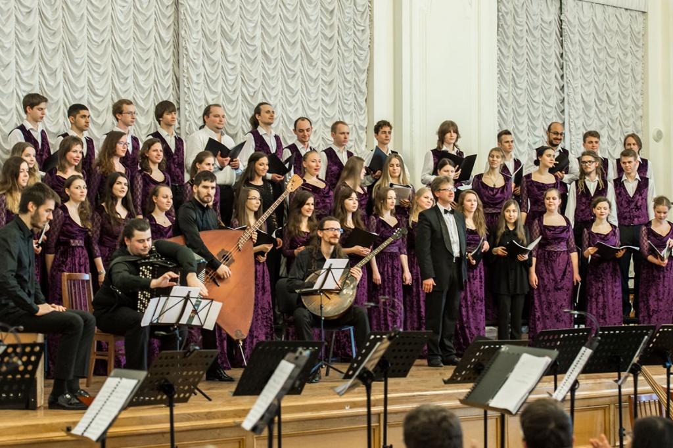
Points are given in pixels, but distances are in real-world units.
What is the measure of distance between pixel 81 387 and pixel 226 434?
1.98 metres

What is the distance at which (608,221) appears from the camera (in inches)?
686

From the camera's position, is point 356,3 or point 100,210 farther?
point 356,3

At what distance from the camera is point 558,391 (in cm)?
909

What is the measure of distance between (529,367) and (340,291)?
16.7 feet

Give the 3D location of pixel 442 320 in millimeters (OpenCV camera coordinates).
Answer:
(914, 835, 15281)

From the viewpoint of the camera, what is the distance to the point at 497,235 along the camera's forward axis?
1627 centimetres

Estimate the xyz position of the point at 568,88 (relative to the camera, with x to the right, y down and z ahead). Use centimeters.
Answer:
(316, -185, 2412)

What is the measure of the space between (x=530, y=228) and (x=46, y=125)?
4789 mm

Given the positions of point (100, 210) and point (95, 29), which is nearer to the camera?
point (100, 210)

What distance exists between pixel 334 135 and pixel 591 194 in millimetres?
2738

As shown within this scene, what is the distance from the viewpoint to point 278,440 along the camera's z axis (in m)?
9.35

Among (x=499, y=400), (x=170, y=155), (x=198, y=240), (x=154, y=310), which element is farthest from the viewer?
(x=170, y=155)

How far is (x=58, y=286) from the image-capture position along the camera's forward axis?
13406mm

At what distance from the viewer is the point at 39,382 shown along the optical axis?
1082 centimetres

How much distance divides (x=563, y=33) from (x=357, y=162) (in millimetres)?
8936

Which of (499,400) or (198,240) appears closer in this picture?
(499,400)

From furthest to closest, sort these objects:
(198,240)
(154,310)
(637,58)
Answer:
(637,58) → (198,240) → (154,310)

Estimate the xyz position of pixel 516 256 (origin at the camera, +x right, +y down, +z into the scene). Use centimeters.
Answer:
(162, 29, 1598)

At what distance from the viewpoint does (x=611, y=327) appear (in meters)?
10.9

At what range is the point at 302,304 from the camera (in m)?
13.7

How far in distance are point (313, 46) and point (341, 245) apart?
19.2 feet

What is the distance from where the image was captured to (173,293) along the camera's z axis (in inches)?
436
